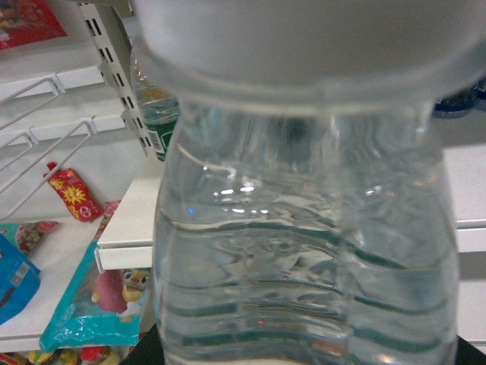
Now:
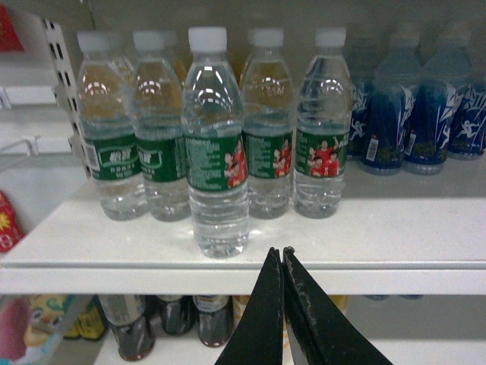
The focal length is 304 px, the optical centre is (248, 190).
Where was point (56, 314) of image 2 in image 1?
[142, 274]
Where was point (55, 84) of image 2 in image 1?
[100, 62]
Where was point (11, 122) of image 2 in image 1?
[68, 106]
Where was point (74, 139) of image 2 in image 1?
[125, 114]
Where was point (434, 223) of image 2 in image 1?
out of view
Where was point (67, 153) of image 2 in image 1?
[122, 128]
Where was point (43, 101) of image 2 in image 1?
[92, 81]
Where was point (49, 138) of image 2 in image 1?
[103, 116]
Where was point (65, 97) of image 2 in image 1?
[110, 74]
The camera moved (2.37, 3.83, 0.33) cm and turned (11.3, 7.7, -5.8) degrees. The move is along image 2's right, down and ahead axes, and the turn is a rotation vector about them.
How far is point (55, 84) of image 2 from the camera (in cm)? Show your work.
In image 1: (100, 62)
Lens distortion: small
With the camera's turn undone = (100, 62) rotated by (-11.3, -7.7, 5.8) degrees = (69, 105)
Parallax in y = 105 − 84 = 21 px
Pixels from centre = 105 − 190 = -85 px
Depth = (focal length × move down − pixels from centre × move ahead) / parallax = (304 × 3.83 − (-85) × 0.33) / 21 = (1164.32 − (-28.05)) / 21 = 1192.37 / 21 = 56.8 cm
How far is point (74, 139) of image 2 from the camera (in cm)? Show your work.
In image 1: (125, 114)
Lens distortion: small
With the camera's turn undone = (125, 114) rotated by (-11.3, -7.7, 5.8) degrees = (85, 158)
Parallax in y = 158 − 139 = 19 px
Pixels from centre = 158 − 190 = -32 px
Depth = (focal length × move down − pixels from centre × move ahead) / parallax = (304 × 3.83 − (-32) × 0.33) / 19 = (1164.32 − (-10.56)) / 19 = 1174.88 / 19 = 61.8 cm
